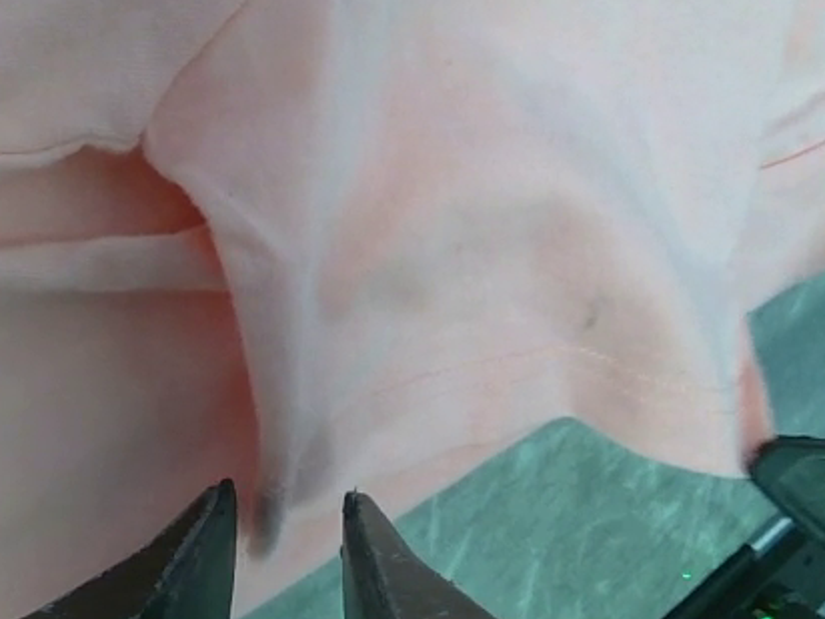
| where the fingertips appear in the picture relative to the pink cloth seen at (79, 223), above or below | below |
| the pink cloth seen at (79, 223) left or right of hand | left |
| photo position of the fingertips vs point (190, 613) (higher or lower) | higher |
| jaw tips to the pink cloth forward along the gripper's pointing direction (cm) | 2.6 |
